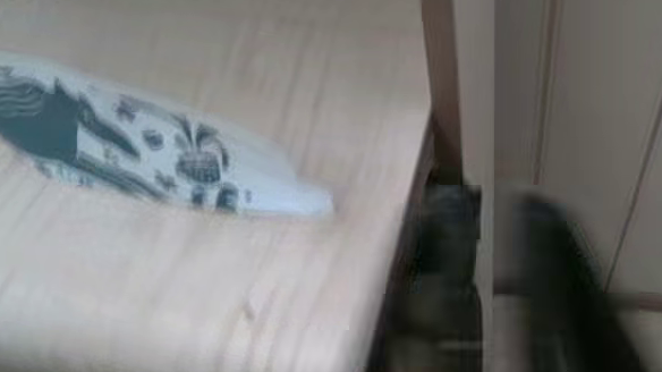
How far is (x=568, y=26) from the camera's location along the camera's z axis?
2.251ft

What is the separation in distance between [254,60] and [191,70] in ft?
0.147

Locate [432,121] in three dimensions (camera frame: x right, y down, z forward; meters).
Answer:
(0.065, -0.040, 0.459)

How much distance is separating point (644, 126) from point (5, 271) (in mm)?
635

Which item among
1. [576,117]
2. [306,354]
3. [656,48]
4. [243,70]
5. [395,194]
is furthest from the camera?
[576,117]

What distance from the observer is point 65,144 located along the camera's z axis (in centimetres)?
45.1

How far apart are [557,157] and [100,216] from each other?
574 mm

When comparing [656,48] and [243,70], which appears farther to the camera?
[656,48]

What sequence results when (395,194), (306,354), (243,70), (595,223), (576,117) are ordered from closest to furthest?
(306,354) → (395,194) → (243,70) → (576,117) → (595,223)

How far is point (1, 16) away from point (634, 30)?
0.539 meters

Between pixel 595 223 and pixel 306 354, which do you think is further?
pixel 595 223

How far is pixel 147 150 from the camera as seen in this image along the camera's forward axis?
0.425 m

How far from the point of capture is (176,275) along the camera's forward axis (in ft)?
1.413

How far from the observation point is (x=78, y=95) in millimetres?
403

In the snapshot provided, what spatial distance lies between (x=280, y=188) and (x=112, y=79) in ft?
0.593

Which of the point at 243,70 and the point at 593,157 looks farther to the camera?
the point at 593,157

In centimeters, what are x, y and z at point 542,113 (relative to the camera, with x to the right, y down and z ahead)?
(24.0, -8.1, 80.4)

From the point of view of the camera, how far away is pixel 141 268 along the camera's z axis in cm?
43.9

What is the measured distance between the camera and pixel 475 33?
0.457 metres

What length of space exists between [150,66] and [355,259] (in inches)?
8.87

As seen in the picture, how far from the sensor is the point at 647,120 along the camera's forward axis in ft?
2.510

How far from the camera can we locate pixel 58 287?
44.3 cm

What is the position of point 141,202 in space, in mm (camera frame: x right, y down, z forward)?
(-114, 11, 468)
